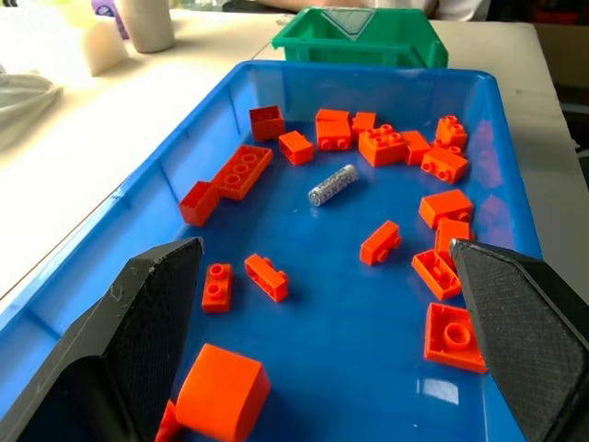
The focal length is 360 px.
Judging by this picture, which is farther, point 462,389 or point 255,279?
point 255,279

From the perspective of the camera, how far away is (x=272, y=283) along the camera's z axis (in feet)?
0.709

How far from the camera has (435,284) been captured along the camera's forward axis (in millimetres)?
208

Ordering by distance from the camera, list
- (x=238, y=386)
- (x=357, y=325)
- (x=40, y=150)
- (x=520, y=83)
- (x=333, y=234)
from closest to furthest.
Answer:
1. (x=238, y=386)
2. (x=357, y=325)
3. (x=333, y=234)
4. (x=40, y=150)
5. (x=520, y=83)

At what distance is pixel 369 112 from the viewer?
35.0 cm

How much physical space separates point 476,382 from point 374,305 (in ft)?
0.210

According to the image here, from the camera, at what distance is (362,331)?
8.02 inches

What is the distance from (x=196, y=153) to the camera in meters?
0.280

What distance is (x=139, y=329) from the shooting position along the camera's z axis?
6.4 centimetres

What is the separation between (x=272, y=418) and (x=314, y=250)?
10.8 centimetres

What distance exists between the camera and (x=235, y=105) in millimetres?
333

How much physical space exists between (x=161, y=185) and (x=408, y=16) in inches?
13.37

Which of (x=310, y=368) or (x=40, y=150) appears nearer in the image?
(x=310, y=368)

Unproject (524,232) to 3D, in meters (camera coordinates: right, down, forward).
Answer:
(0.113, 0.005, 0.175)

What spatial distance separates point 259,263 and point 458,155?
18.8 centimetres

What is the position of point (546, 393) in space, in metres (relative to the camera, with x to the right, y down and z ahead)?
(0.045, 0.030, 0.063)

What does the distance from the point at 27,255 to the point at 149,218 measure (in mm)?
108

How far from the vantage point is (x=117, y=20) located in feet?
1.842

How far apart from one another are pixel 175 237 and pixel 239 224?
0.047m

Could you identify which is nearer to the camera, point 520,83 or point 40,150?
point 40,150

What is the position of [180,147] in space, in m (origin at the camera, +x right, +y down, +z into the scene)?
(-0.080, -0.054, 0.261)

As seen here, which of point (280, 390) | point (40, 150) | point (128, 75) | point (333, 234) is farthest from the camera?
point (128, 75)

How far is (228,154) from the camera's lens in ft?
1.076
